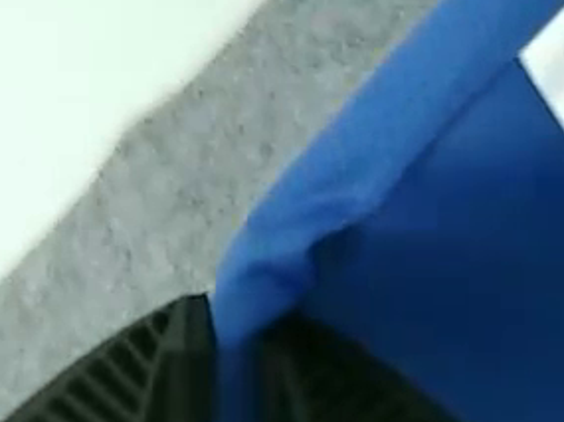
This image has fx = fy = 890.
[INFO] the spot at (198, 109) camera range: 345 mm
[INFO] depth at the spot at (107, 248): 358 mm
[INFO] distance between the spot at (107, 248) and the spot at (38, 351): 53 mm
